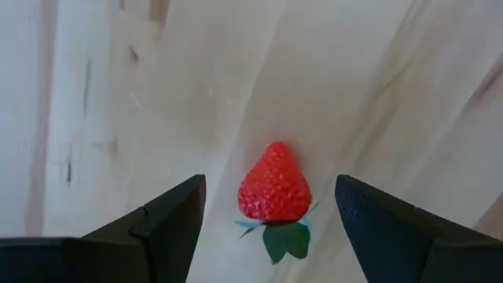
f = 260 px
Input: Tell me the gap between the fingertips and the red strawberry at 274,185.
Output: 1.0 centimetres
